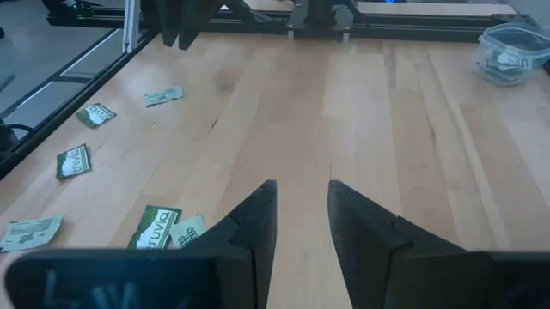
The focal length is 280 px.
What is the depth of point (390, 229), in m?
0.070
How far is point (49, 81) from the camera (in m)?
2.248
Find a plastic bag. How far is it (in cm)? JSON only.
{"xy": [511, 51], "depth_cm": 39.0}
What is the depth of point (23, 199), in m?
0.320
